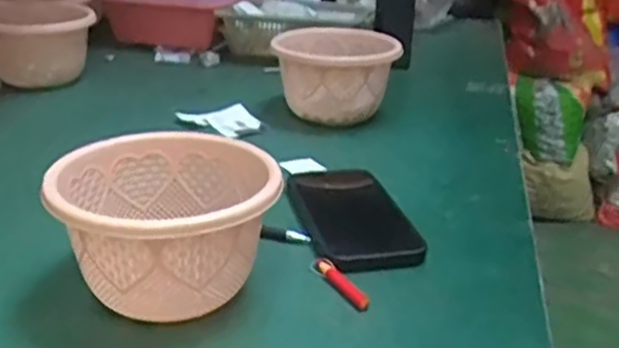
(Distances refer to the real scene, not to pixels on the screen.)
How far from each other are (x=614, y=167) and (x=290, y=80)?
189.2 cm

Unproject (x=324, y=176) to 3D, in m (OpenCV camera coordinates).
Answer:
(0.015, 0.003, 0.690)

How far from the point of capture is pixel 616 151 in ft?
7.851

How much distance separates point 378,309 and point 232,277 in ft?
0.334

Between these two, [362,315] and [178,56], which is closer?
[362,315]

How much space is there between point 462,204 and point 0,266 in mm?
382

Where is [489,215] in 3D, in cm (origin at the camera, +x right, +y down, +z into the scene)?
(15.1, 3.5, 58.7)

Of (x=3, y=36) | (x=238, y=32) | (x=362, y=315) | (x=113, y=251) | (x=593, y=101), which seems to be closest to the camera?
(x=113, y=251)

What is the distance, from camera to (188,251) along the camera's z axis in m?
0.405

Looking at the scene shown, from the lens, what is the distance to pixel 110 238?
39.8 cm

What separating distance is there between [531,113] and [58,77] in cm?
153.6

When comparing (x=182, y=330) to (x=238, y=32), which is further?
(x=238, y=32)

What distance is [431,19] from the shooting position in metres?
1.183

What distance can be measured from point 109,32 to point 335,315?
2.403 ft

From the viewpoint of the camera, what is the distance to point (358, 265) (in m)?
0.518

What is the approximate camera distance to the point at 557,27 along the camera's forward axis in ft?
6.559

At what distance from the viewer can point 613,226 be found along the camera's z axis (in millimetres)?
2373

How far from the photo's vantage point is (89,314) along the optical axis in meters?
0.444

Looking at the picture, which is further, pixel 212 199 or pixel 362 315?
pixel 212 199

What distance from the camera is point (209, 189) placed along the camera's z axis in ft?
1.691

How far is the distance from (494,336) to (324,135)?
35.7 centimetres

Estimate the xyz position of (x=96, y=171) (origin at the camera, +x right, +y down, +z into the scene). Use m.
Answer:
(-0.149, -0.002, 0.489)

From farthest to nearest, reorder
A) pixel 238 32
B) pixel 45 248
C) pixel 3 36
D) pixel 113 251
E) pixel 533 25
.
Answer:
pixel 533 25
pixel 238 32
pixel 3 36
pixel 45 248
pixel 113 251
